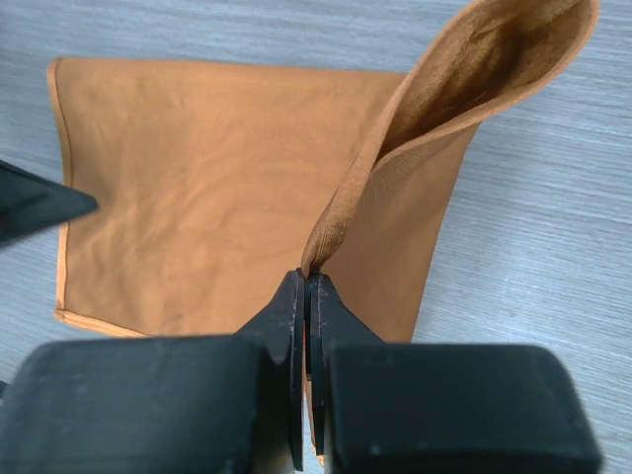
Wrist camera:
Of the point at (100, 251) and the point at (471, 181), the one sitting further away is the point at (100, 251).
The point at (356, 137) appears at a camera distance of 0.275 m.
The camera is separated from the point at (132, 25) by 0.313 m.
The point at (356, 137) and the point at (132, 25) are 0.210 m apart.
